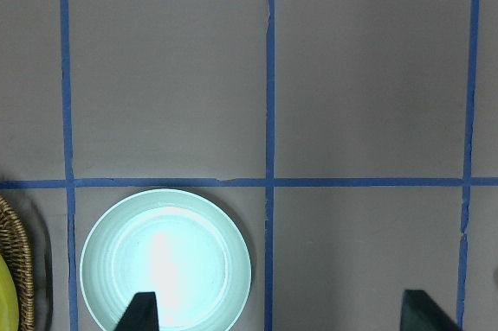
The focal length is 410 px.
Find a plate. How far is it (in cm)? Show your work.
Position in the image: (166, 242)
Opposite edges: (87, 237), (244, 303)
Size in the image = √((244 − 87)² + (303 − 237)²) = 170 px
True size ≈ 19.9 cm
Distance = focal length × true size / size in the image = 410 × 19.9 / 170 = 48.0 cm
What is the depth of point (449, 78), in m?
0.481
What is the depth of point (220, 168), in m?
0.484
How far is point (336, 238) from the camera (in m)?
0.493
